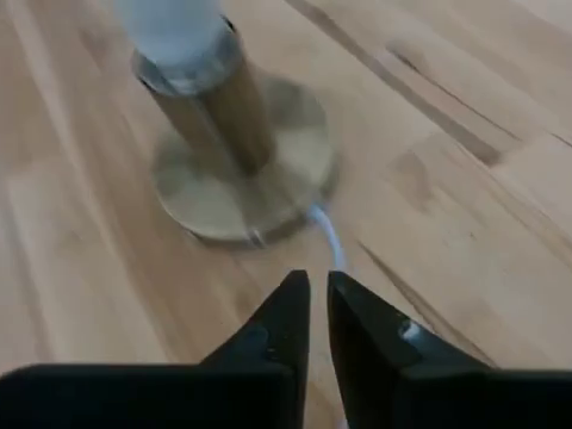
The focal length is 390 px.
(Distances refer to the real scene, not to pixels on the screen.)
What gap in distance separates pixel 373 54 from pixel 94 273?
0.651 ft

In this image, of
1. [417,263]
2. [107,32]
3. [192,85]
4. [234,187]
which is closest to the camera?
[192,85]

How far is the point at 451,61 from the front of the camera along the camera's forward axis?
0.697ft

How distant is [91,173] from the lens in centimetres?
23.5

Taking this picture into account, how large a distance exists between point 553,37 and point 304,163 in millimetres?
149

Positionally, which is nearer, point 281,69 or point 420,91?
point 420,91

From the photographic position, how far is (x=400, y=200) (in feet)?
0.601

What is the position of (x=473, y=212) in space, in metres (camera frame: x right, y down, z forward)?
(0.084, -0.001, 0.173)

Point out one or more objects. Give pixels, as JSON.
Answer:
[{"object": "white cord", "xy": [336, 249]}]

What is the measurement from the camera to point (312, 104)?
212mm

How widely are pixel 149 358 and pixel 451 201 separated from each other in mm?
156

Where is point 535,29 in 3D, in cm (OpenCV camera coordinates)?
(13.5, -10.0, 21.0)

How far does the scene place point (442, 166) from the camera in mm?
186

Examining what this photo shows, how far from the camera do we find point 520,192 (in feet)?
0.566

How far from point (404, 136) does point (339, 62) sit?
66mm

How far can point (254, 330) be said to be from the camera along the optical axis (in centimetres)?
6.9

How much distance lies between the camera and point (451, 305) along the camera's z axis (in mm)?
159

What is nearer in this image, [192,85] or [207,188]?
[192,85]
